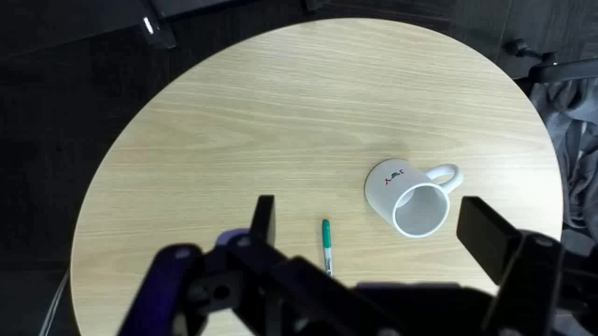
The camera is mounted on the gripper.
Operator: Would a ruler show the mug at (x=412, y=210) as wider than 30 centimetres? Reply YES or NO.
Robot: NO.
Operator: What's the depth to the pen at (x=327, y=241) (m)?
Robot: 0.583 metres.
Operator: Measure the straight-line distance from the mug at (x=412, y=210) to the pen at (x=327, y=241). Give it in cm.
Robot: 15.0 centimetres.
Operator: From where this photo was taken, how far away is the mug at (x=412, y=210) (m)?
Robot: 0.567 metres.
